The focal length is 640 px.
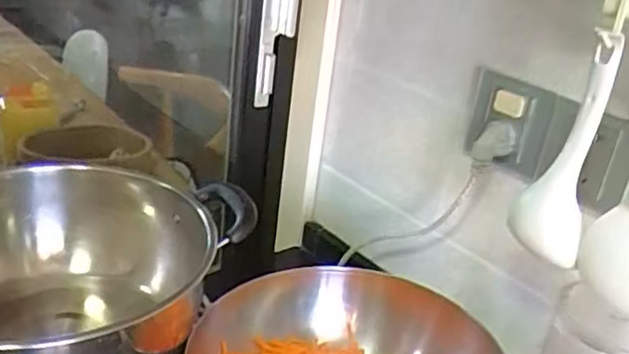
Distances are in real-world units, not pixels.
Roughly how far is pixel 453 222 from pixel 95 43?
134.5 cm

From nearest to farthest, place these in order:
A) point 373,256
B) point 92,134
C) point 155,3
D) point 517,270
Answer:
point 517,270 → point 373,256 → point 92,134 → point 155,3

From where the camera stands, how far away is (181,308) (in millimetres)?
583

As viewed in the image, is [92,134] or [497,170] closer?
[497,170]

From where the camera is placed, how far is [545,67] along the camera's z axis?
60.3 centimetres

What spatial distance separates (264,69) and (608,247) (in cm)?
53.0

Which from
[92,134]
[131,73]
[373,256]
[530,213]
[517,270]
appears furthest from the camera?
[131,73]

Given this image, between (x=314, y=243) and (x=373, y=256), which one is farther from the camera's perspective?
(x=314, y=243)

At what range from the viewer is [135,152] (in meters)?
1.094

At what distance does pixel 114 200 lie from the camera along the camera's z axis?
24.29 inches

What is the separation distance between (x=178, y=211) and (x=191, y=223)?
0.018 metres

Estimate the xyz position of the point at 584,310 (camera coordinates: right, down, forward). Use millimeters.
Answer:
(220, 110, 521)

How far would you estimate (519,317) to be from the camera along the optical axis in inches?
25.96

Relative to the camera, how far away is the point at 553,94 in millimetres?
589

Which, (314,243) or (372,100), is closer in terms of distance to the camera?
(372,100)

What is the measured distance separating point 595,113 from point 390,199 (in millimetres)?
333

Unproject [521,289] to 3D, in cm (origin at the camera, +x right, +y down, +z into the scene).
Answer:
(21.1, 11.5, 64.9)

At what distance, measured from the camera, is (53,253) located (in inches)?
24.61

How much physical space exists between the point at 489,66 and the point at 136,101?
931 millimetres

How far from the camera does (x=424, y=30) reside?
67.9cm

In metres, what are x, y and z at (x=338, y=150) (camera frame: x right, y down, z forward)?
(0.033, -0.036, 0.871)

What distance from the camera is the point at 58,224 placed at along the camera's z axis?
63.0cm

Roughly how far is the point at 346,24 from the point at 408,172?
210mm
